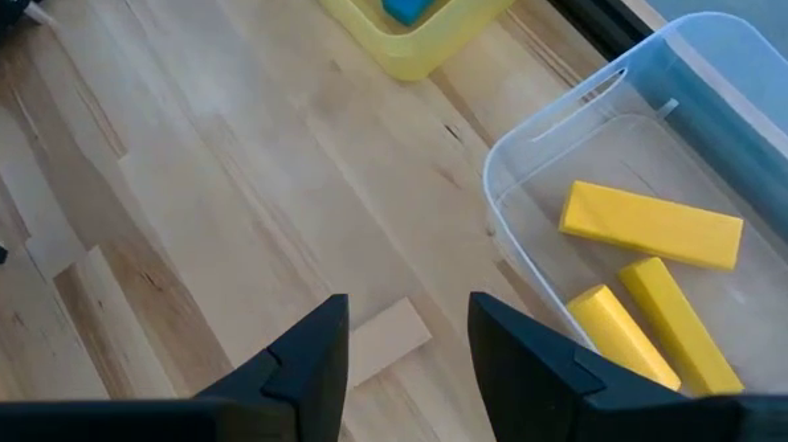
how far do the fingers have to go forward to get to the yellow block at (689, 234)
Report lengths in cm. 12.5 centimeters
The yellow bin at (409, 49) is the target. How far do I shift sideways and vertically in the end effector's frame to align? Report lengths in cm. 1.2 centimeters to the right, 7.0 centimeters up
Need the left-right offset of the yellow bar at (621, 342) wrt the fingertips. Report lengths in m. 0.121 meters to the right
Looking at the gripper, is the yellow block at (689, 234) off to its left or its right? Right
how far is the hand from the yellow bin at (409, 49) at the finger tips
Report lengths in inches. 7.7 inches
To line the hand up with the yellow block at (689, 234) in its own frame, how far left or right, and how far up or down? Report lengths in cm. 16.5 centimeters to the right, 2.6 centimeters down
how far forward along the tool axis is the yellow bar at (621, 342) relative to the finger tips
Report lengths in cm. 9.4 centimeters
